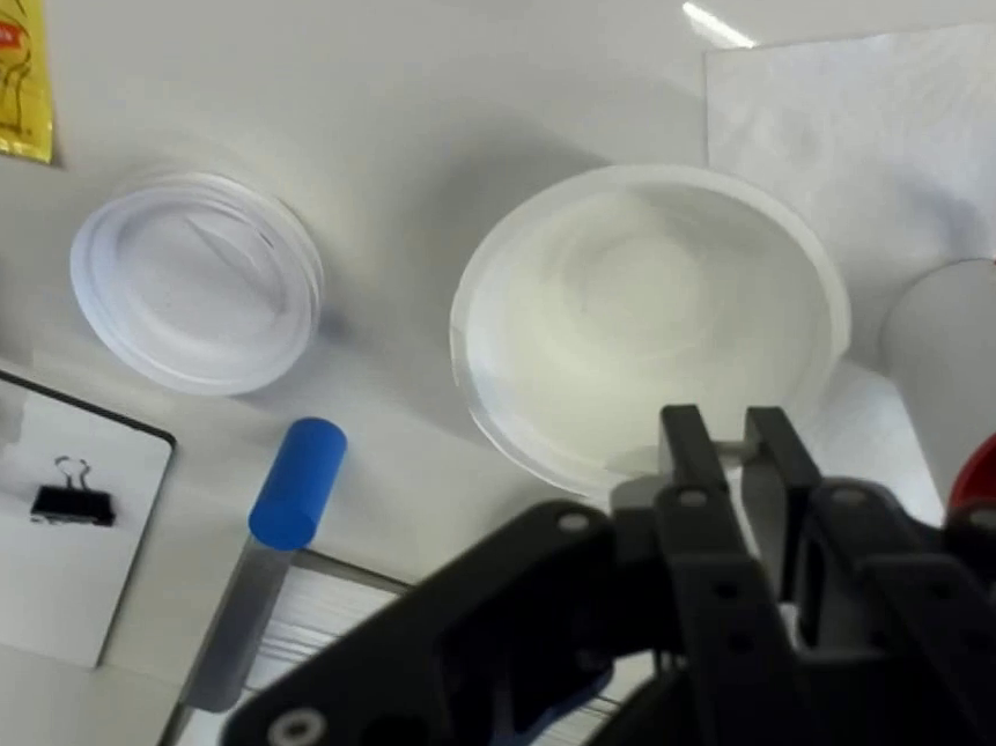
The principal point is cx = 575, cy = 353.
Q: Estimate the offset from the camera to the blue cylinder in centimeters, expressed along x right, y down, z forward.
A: -12.3, 4.6, 39.2
